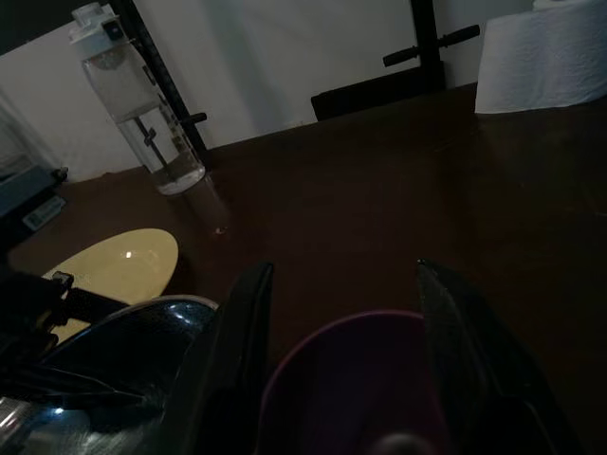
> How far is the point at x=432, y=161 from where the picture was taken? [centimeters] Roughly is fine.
The point at x=432, y=161 sits about 36 cm away.
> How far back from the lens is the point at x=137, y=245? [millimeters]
400 mm, roughly.
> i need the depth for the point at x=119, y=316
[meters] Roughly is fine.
It's 0.22 m away.
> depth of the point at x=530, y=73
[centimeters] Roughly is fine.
It's about 35 cm away.
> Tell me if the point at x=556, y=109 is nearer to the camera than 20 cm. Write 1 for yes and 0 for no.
0
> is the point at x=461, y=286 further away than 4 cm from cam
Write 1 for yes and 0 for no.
1
